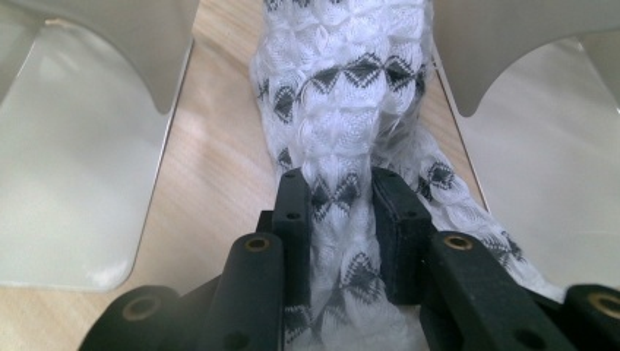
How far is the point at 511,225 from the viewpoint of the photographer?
13.5 centimetres

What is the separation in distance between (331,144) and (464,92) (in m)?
0.073

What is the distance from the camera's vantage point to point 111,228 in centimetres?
13.3

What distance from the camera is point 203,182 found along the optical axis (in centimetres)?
14.2

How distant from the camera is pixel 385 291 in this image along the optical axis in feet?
0.272

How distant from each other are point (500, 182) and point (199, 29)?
175 millimetres

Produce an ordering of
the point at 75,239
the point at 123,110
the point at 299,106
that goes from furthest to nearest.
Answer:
the point at 123,110, the point at 75,239, the point at 299,106

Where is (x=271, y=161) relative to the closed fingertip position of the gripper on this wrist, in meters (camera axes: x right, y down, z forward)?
(-0.026, -0.013, 0.033)

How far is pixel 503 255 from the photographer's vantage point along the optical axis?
0.096m

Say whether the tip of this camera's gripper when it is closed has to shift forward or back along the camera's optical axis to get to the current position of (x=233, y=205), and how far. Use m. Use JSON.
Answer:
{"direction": "forward", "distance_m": 0.025}

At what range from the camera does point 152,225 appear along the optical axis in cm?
13.4

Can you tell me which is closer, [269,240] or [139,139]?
[269,240]

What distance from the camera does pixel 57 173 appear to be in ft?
0.468

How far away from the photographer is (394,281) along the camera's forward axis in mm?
79

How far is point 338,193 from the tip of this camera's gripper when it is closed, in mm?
25

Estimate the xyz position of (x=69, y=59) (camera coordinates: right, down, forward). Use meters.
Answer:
(-0.128, -0.062, 0.168)

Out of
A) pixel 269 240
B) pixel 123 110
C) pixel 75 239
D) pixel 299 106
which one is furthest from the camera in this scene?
pixel 123 110

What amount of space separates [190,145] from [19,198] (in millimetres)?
76

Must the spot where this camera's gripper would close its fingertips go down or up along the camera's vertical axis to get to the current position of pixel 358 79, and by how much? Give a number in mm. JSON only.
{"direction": "up", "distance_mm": 33}

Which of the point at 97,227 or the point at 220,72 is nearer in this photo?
the point at 97,227

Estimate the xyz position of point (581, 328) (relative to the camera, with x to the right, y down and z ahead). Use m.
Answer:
(0.047, 0.027, 0.055)

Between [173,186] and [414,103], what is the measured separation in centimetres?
10.7

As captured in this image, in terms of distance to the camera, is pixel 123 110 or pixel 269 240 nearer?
pixel 269 240

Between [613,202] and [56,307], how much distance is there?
0.236m

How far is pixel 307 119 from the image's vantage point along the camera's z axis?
0.299ft

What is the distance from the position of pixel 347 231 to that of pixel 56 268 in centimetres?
12.1

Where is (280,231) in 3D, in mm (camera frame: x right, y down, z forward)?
(-7, 13, 75)
